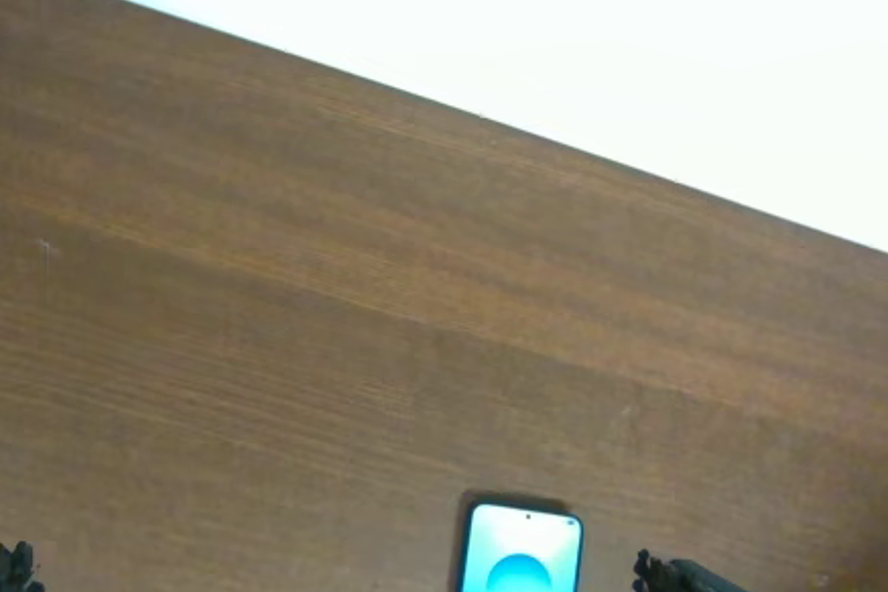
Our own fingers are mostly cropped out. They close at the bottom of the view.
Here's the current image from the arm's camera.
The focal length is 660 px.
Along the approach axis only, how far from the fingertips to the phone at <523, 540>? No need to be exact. Close to 25 cm.
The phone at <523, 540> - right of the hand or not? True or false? True
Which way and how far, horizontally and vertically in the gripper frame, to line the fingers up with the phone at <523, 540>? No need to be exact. Go 11 cm to the right and 21 cm down.
